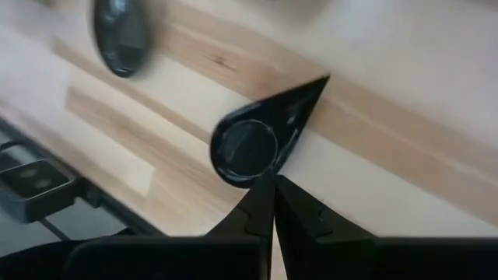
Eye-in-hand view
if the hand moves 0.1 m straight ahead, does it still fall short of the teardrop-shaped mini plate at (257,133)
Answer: no
